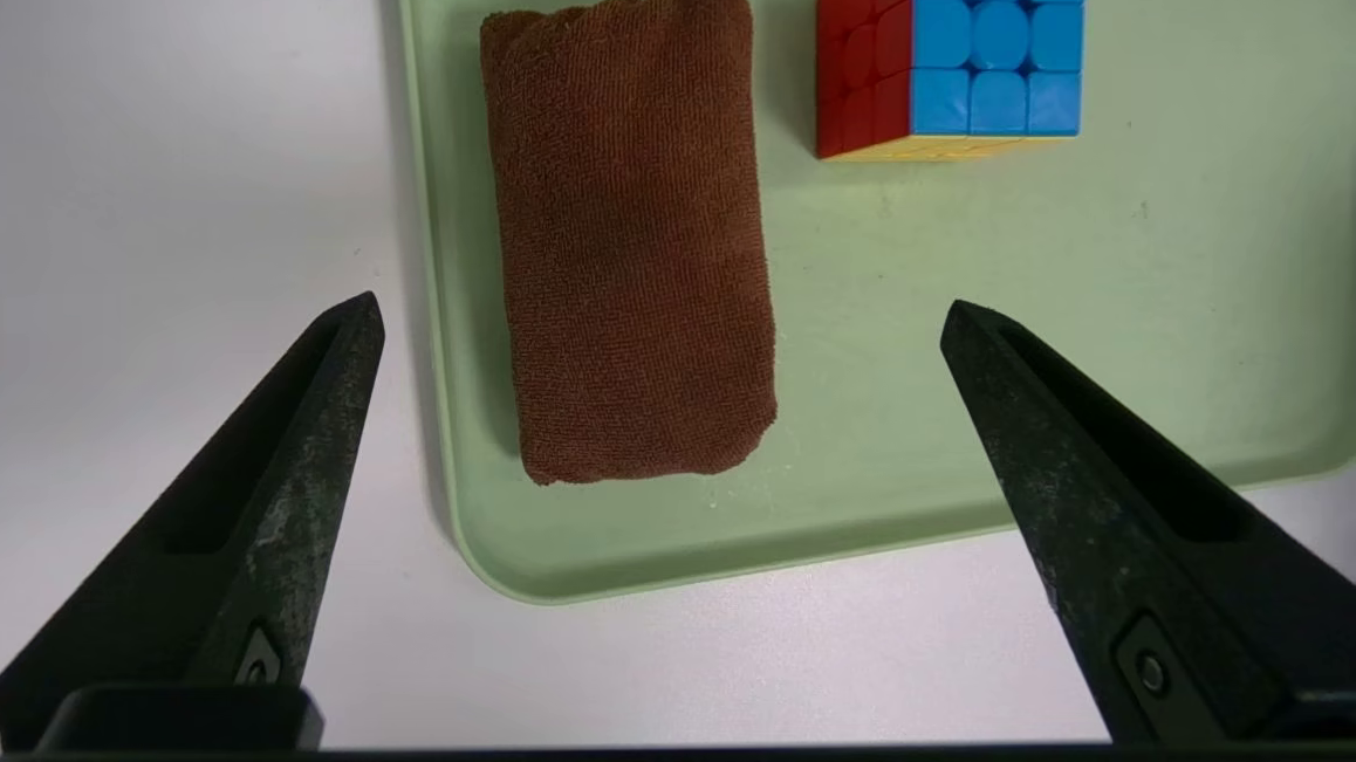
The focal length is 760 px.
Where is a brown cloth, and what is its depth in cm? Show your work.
Location: (620, 75)
Endpoints: (501, 239), (759, 220)
Size in the image = √((759 − 501)² + (239 − 220)²) = 259 px
Real size ≈ 6.8 cm
Distance = focal length × real size ÷ size in the image = 760 × 6.8 ÷ 259 = 20.0 cm
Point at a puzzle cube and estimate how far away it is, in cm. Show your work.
Location: (952, 20)
Endpoints: (817, 44), (1082, 44)
Size in the image = 1082 − 817 = 265 px
Real size ≈ 7.5 cm
Distance = focal length × real size ÷ size in the image = 760 × 7.5 ÷ 265 = 21.5 cm
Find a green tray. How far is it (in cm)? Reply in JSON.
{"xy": [1155, 237], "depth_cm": 28.9}
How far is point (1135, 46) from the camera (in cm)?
27.9
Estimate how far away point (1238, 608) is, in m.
0.068
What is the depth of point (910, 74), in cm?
20.3
